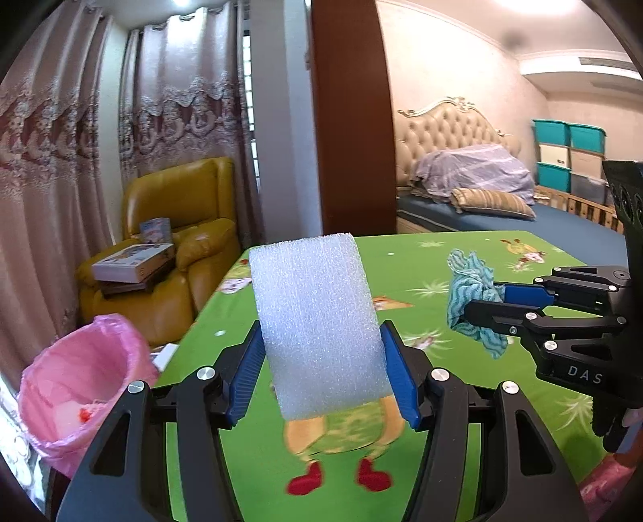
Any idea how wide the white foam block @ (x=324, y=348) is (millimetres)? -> 51
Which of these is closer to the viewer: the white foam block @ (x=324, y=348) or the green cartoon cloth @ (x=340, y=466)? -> white foam block
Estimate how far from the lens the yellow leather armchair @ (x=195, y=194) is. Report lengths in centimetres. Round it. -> 133
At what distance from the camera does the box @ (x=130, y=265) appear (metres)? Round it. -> 0.80
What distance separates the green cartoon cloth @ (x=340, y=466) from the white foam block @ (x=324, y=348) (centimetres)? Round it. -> 12
